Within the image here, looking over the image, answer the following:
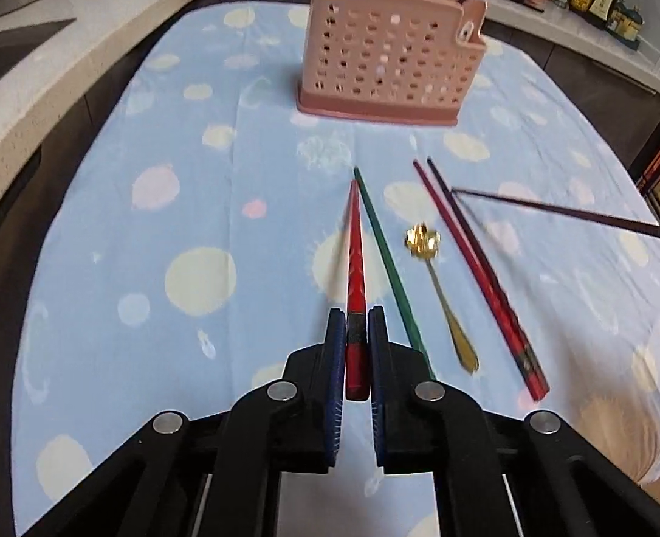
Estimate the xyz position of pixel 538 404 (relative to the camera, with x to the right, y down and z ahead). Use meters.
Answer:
(0.143, 0.101, 0.222)

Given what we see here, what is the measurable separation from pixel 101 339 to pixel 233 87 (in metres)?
0.296

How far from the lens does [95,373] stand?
197 mm

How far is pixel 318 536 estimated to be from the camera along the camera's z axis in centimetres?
16.7

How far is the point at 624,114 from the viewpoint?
0.780 m

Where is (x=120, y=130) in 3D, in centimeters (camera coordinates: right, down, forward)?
(-21.2, -12.9, 31.2)

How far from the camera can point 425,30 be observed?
0.284 meters

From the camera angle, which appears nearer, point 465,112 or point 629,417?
point 629,417

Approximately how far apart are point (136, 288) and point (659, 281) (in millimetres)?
510

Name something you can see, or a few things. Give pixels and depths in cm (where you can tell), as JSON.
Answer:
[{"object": "thin dark stick", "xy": [555, 206]}, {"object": "gold spoon", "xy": [443, 295], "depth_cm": 26.4}, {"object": "pink perforated utensil holder", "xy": [389, 60], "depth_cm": 31.2}, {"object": "red chopstick", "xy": [355, 252]}, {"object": "green chopstick", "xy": [391, 264], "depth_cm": 27.4}, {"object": "blue dotted cloth", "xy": [142, 252], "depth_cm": 24.9}]

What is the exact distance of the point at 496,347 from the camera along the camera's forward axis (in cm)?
24.5

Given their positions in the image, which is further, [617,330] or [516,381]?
[617,330]

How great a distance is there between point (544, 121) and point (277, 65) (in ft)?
1.242

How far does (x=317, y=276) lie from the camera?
26.0 cm

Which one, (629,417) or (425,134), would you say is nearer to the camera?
(629,417)

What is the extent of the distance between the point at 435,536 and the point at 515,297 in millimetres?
188

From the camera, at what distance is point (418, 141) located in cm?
36.1

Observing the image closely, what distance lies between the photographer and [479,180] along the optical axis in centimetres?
34.1
